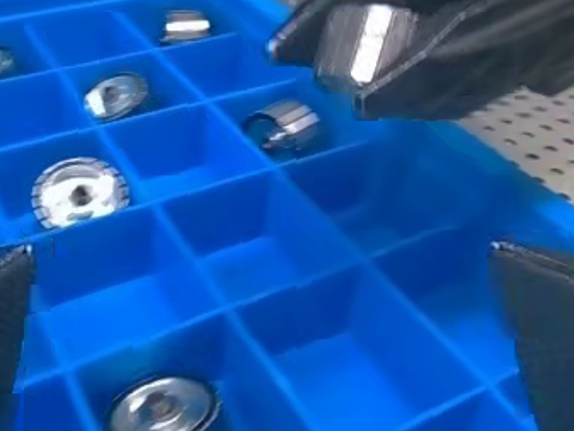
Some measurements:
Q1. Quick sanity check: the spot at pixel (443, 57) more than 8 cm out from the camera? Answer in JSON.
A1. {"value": true}

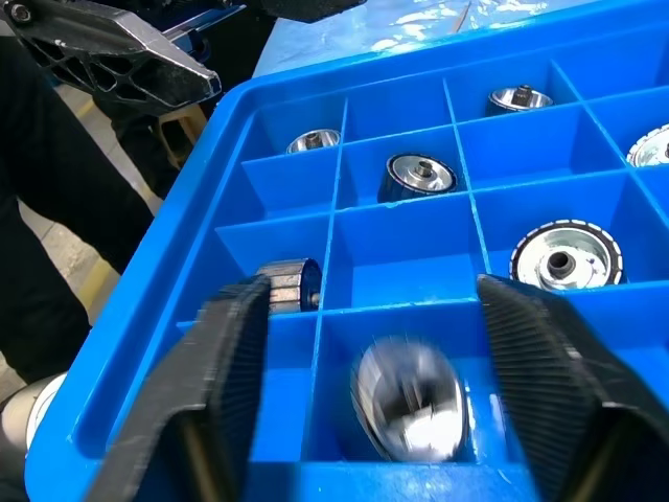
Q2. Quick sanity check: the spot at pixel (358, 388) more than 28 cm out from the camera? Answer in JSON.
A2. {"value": false}

